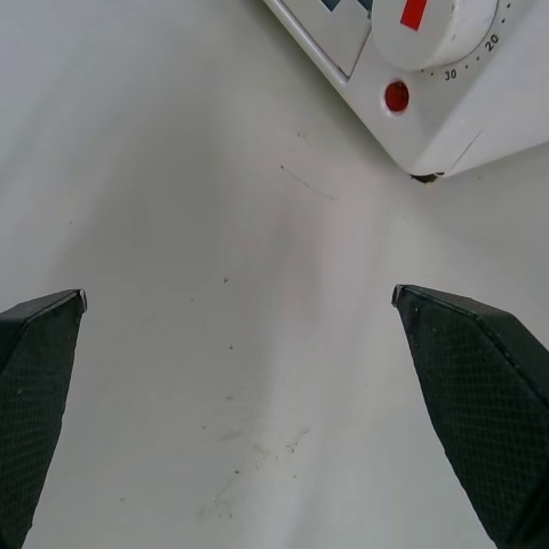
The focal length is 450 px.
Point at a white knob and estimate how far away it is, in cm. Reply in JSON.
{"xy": [432, 25], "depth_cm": 14.0}
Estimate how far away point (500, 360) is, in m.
0.067
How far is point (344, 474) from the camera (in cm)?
15.0
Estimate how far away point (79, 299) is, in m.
0.098
